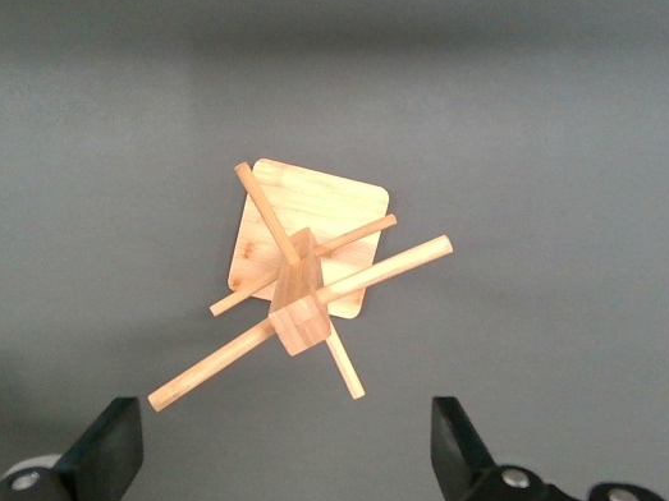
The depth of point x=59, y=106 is 0.549 m.
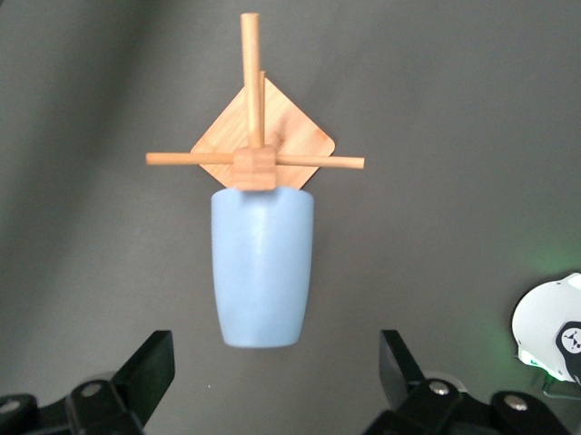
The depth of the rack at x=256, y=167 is 0.204 m.
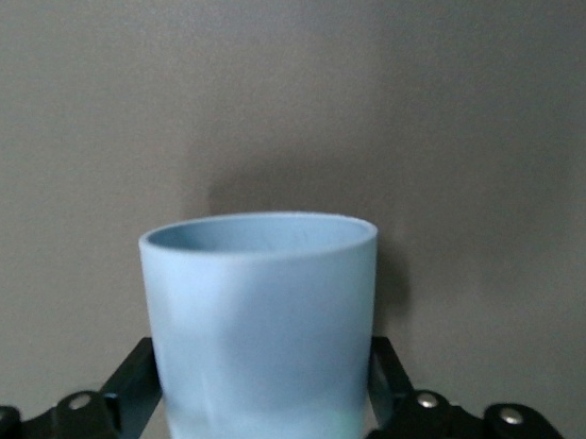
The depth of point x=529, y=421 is 0.099 m.
